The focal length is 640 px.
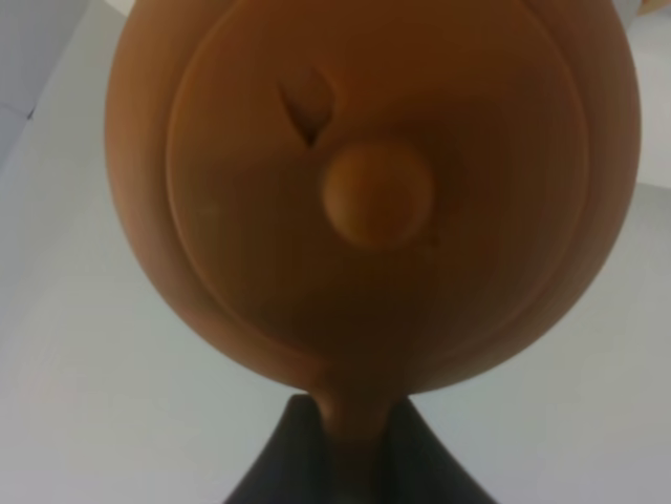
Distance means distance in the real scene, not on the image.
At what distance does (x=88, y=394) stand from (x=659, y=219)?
0.38 m

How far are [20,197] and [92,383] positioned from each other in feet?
0.46

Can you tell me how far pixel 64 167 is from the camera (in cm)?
43.8

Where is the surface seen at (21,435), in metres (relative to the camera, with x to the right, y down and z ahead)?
(-0.227, 0.135, 0.469)

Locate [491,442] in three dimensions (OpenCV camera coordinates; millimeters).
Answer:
(97, 120, 398)

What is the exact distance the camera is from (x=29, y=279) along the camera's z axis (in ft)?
1.50

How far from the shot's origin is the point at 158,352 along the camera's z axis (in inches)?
16.64

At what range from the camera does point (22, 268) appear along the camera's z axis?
0.46 metres

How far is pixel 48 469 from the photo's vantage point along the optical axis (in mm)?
460

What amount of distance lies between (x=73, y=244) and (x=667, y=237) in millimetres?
367

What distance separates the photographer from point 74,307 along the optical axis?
443mm

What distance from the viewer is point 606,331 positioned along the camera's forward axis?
14.10 inches

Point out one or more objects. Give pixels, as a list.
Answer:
- teapot [373,200]

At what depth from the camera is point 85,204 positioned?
43.3cm

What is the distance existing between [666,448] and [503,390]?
9.1cm
